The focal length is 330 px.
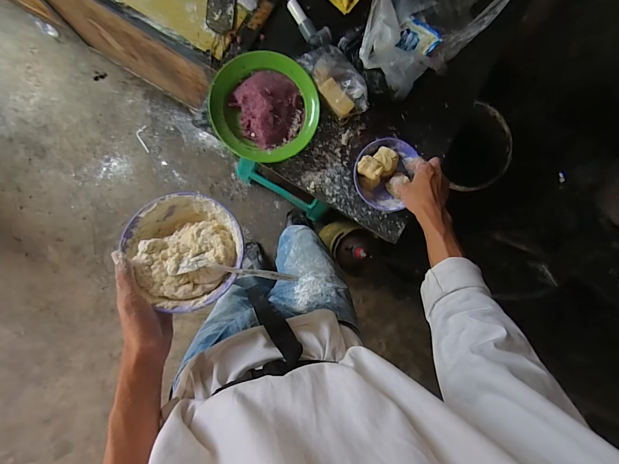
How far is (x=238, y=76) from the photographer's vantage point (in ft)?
2.12

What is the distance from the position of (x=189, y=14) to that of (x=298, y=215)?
823 mm

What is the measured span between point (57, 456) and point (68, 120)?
4.375ft

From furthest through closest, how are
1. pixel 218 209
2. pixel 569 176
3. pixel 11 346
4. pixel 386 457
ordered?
1. pixel 11 346
2. pixel 569 176
3. pixel 218 209
4. pixel 386 457

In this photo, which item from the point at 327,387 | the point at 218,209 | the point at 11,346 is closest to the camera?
the point at 327,387

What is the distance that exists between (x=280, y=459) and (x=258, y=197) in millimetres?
1222

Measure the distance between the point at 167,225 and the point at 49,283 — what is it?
1.25m

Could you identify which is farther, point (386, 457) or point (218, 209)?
point (218, 209)

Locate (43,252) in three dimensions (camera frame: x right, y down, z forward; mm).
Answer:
(-1077, 81, 1315)

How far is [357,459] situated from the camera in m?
0.26

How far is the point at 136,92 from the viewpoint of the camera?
52.31 inches

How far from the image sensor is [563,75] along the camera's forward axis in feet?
3.75

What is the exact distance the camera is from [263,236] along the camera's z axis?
1.42 m

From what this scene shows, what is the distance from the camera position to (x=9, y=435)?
1.30 meters

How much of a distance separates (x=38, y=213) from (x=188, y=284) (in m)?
1.30

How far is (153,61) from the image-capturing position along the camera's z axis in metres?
0.96

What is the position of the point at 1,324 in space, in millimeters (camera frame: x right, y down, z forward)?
(-1227, 367, 1297)

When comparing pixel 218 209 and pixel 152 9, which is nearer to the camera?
pixel 218 209

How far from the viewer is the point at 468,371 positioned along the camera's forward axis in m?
0.35

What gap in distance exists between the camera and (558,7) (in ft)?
3.36

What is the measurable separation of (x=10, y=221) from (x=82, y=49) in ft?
2.46

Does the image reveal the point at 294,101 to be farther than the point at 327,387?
Yes

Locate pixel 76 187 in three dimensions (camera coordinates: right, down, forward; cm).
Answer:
(-94.3, -17.9, 131.3)
